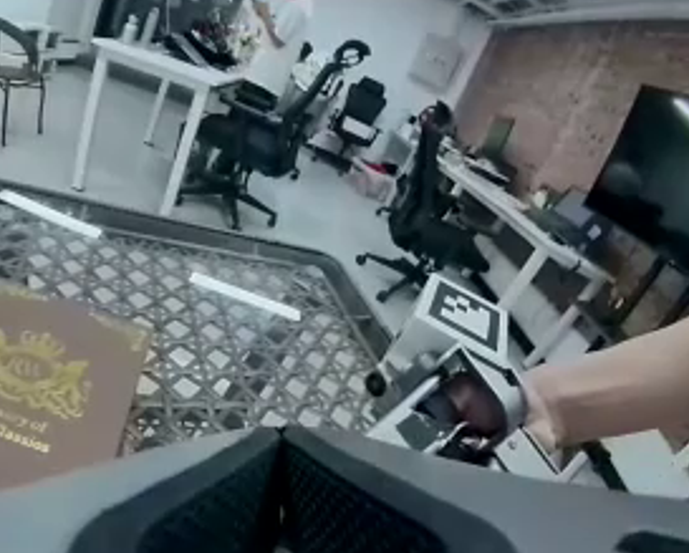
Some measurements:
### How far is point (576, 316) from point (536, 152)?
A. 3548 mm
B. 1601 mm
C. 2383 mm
B

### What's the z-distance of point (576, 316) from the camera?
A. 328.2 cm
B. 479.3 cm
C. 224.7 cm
C

